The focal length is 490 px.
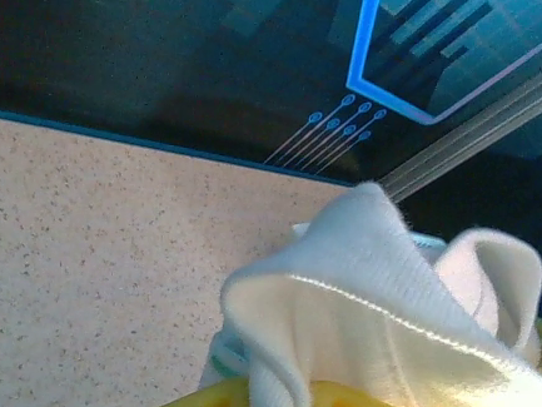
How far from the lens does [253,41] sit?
44.3 cm

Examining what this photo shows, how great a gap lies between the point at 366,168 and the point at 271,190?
0.22m

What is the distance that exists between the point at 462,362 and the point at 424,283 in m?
0.01

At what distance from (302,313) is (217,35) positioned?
380 millimetres

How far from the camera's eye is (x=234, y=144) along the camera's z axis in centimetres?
57.8

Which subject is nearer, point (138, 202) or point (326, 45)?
point (138, 202)

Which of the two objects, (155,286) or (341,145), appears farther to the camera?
(341,145)

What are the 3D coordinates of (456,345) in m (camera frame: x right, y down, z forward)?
(0.030, 0.023, 0.077)

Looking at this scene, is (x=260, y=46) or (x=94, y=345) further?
(x=260, y=46)

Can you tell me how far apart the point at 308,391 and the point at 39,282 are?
312 millimetres

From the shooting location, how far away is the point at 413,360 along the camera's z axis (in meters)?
0.08

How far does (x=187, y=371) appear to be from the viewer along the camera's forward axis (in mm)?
378

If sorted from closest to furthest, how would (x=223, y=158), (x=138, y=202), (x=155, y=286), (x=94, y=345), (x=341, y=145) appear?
(x=94, y=345)
(x=155, y=286)
(x=138, y=202)
(x=223, y=158)
(x=341, y=145)

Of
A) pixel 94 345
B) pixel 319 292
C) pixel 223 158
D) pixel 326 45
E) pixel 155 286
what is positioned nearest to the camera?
pixel 319 292

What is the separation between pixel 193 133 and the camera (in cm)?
53.2

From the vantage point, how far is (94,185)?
414mm

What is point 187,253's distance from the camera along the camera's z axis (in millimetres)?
445

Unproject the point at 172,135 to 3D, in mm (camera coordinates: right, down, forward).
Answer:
(-105, -71, 523)

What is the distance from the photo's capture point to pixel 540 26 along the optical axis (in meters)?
0.58

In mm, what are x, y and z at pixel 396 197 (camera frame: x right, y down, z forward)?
(209, -10, 813)

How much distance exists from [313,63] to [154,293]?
274 mm

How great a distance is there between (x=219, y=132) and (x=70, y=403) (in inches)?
12.81

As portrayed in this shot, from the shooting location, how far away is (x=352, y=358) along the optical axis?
81 mm
